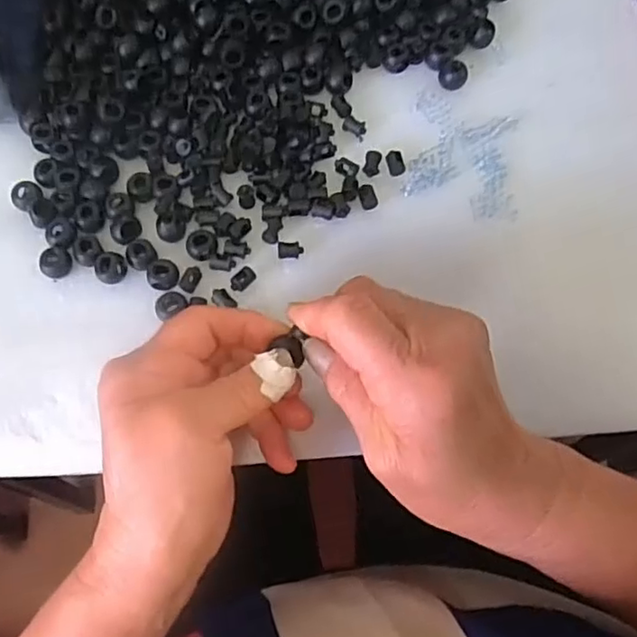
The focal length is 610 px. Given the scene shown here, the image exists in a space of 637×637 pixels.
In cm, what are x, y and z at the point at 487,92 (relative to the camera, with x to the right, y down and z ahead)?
(10.7, -14.4, 40.2)

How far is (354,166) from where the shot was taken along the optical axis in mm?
369

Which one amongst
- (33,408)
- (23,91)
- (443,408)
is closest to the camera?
(443,408)

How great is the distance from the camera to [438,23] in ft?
1.341

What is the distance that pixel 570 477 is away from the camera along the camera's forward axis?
0.264 meters

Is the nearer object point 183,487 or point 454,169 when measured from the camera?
point 183,487

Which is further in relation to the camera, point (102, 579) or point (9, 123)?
point (9, 123)

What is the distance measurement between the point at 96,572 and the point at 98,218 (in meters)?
0.196

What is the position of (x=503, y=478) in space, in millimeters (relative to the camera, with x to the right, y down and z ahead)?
(74, 64, 249)

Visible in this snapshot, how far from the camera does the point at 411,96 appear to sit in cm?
39.6

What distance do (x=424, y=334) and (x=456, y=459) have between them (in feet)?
0.160

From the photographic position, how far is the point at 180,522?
23.1 cm

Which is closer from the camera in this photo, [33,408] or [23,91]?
[33,408]

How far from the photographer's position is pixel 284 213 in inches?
13.94

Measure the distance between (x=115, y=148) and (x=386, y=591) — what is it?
295 mm

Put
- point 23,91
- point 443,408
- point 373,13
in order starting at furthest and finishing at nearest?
point 373,13, point 23,91, point 443,408

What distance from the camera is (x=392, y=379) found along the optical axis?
0.760 feet

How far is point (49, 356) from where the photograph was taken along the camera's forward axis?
32.1 centimetres

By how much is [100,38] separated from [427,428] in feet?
1.080

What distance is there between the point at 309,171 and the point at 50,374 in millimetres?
188

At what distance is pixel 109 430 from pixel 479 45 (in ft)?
1.110

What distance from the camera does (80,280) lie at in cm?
33.6

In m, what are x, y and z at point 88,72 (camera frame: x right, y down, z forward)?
(-0.146, -0.156, 0.380)
